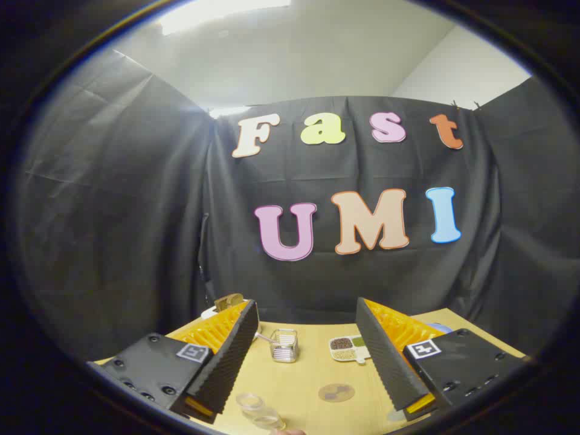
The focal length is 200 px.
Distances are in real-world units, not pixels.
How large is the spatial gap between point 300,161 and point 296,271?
58.2 centimetres

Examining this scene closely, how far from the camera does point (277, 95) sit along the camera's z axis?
1285mm

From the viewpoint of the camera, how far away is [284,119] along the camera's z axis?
38.62 inches

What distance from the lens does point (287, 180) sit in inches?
35.83

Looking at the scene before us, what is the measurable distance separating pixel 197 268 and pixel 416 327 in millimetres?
973

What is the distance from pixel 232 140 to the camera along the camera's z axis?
1.013 meters

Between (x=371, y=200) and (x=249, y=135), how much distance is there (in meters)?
0.760

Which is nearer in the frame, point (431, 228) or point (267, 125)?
point (431, 228)

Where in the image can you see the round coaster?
(336,393)

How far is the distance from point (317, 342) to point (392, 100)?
4.735ft

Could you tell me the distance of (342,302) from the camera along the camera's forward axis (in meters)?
0.782

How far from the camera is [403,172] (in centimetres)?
81.3

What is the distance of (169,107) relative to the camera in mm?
797

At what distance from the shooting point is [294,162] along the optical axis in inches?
36.15

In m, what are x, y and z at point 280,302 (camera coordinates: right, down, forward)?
(-0.054, 0.446, 0.830)

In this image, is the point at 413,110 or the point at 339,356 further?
the point at 413,110

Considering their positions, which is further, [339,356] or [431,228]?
[431,228]

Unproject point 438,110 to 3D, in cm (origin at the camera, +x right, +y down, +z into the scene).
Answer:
(91.9, -81.8, 82.0)
